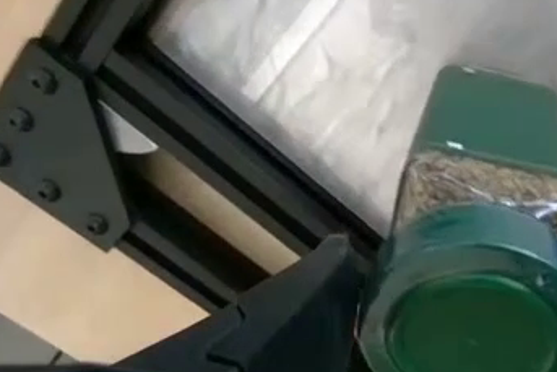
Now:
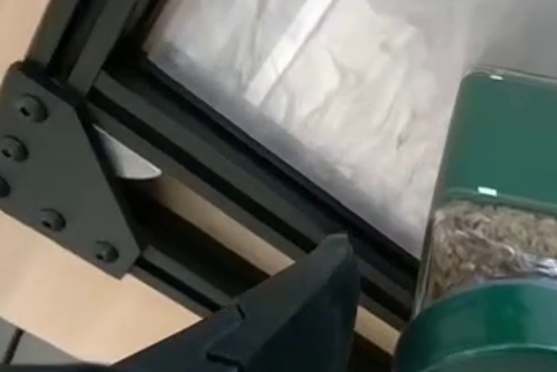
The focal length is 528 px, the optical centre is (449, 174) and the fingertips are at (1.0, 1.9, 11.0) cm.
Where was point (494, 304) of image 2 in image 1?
[460, 218]
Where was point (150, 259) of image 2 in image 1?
[138, 233]
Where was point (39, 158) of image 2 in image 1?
[44, 129]
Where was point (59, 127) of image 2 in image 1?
[66, 101]
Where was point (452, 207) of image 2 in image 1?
[424, 153]
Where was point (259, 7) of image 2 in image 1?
[260, 2]
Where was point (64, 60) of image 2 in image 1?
[77, 40]
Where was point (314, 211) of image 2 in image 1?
[298, 193]
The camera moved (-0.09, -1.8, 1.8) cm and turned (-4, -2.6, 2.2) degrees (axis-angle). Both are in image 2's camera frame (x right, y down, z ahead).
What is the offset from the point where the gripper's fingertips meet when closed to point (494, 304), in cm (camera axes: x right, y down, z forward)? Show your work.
Same point in image 1: (460, 218)
Lens distortion: small
Without the rotation = (460, 218) rotated by (4, 2.6, -2.2) degrees = (485, 180)
Parallax in y = 180 − 304 = -124 px
Pixels from centre = 180 − 174 = 6 px
Depth = (focal length × move down − pixels from centre × move ahead) / parallax = (528 × (-1.8) − 6 × 1.8) / (-124) = (-950.4 − 10.8) / (-124) = -961.2 / (-124) = 7.8 cm
Right of the camera = (x − centre x) × depth / focal length = (494 − 449) × 7.8 / 528 = 0.7 cm
Down from the camera = (y − centre y) × depth / focal length = (304 − 174) × 7.8 / 528 = 1.9 cm
Offset = (right, down, depth) − fingertips = (0.7, 1.9, 7.8) − (1.0, 1.9, 11.0) = (-0.3, 0.0, -3.2) cm
Is that point where the fingertips would close? maybe
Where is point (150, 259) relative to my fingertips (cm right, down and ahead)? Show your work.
Same point in image 1: (138, 233)
Lens distortion: small
Without the rotation = (138, 233) rotated by (4, 2.6, -2.2) degrees = (173, 206)
Parallax in y = 206 − 259 = -53 px
Pixels from centre = 206 − 174 = 32 px
Depth = (focal length × move down − pixels from centre × move ahead) / parallax = (528 × (-1.8) − 32 × 1.8) / (-53) = (-950.4 − 57.6) / (-53) = -1008 / (-53) = 19.0 cm
Right of the camera = (x − centre x) × depth / focal length = (150 − 449) × 19.0 / 528 = -10.8 cm
Down from the camera = (y − centre y) × depth / focal length = (259 − 174) × 19.0 / 528 = 3.1 cm
Offset = (right, down, depth) − fingertips = (-10.8, 3.1, 19.0) − (1.0, 1.9, 11.0) = (-11.8, 1.2, 8.0) cm
Is that point where the fingertips would close? no
